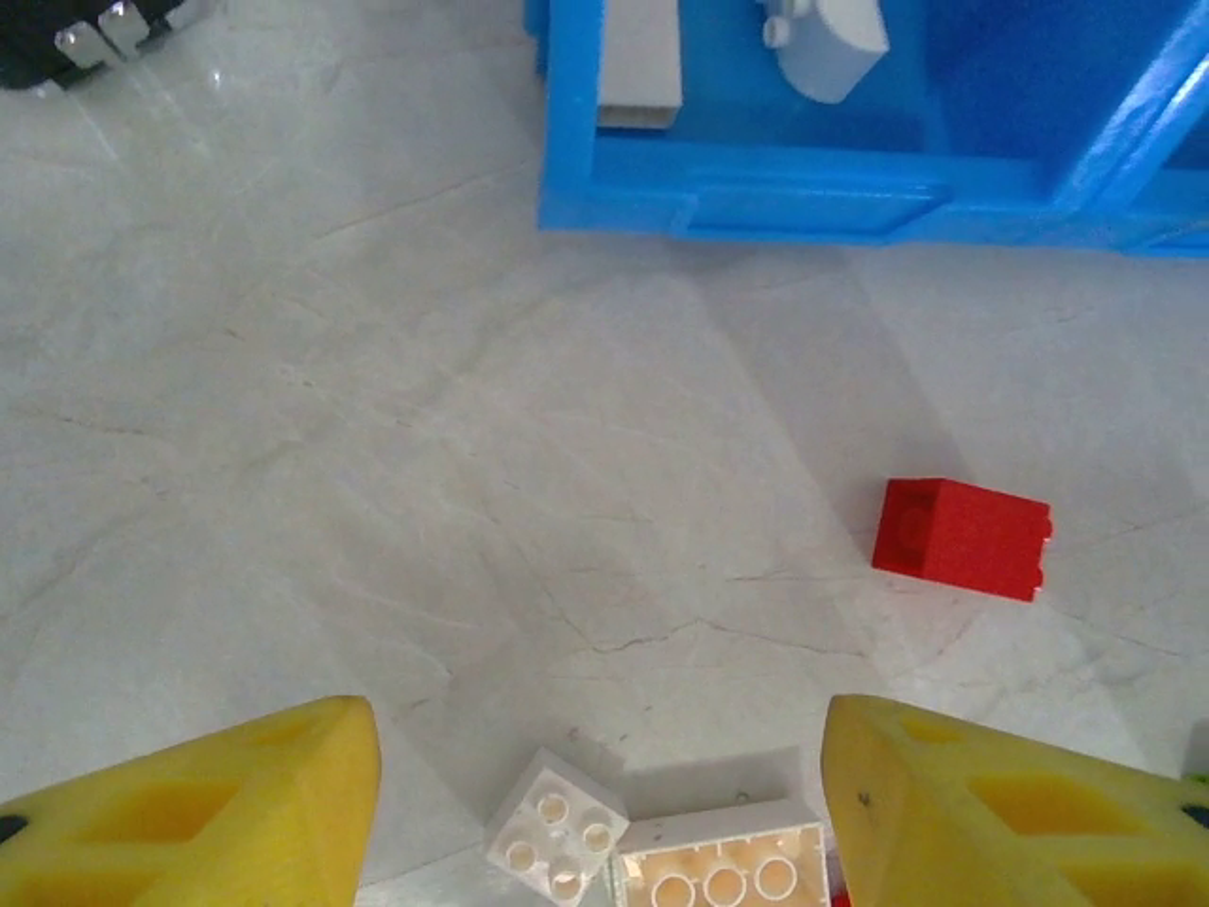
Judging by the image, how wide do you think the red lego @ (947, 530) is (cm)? Somewhere near 3.1cm.
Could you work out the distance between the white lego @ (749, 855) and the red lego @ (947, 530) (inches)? It's about 4.6in.
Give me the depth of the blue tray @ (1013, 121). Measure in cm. It's about 21.9cm away.
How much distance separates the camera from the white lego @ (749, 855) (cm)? Maybe 22.4cm.
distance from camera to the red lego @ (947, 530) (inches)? About 8.9in from the camera.
